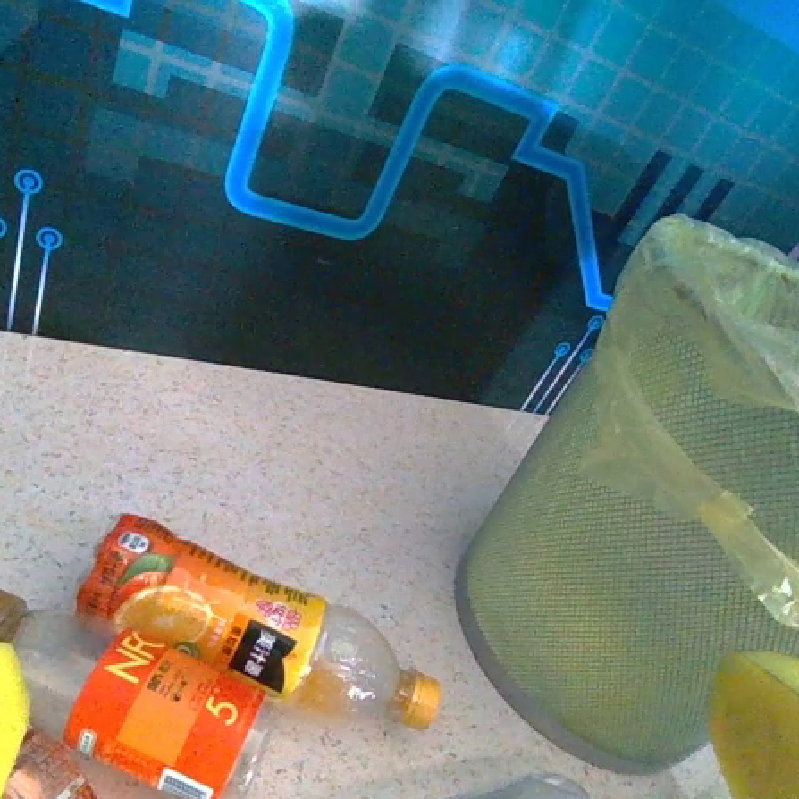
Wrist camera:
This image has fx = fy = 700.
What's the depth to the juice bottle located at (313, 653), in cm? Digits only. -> 36.3
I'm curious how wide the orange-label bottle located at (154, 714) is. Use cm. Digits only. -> 7.5
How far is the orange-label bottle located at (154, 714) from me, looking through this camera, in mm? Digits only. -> 306
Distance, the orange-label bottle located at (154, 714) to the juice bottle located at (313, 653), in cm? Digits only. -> 8.9
